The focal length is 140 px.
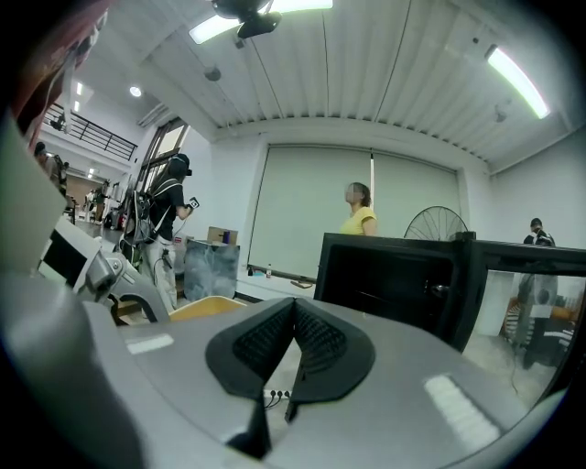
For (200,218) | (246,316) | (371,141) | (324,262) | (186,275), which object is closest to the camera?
(246,316)

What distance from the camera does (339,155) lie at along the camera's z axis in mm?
2073

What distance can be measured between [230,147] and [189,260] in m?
2.166

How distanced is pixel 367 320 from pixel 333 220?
1.984 meters

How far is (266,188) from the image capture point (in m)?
2.243

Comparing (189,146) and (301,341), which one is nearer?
(301,341)

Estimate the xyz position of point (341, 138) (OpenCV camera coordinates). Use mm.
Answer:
(785, -1524, 1968)

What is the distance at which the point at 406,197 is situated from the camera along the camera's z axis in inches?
70.08

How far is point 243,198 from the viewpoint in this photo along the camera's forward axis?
2.097 meters

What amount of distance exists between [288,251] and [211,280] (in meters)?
1.124

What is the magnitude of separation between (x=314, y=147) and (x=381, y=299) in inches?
97.43

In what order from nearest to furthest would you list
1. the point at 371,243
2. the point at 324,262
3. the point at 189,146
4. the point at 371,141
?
1. the point at 371,243
2. the point at 324,262
3. the point at 371,141
4. the point at 189,146

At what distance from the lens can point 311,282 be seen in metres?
1.908

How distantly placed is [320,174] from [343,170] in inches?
14.68

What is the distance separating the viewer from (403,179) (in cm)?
181.8

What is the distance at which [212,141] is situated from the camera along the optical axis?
94.82 inches

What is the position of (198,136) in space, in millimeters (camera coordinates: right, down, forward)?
(-2363, -2328, 2574)

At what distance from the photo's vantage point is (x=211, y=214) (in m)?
2.180

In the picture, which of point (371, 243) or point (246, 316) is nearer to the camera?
point (246, 316)

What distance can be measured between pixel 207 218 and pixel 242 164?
1128 mm

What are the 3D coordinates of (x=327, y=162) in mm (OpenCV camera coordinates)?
(538, -1121, 2097)

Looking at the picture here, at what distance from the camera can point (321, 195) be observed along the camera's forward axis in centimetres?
204.8
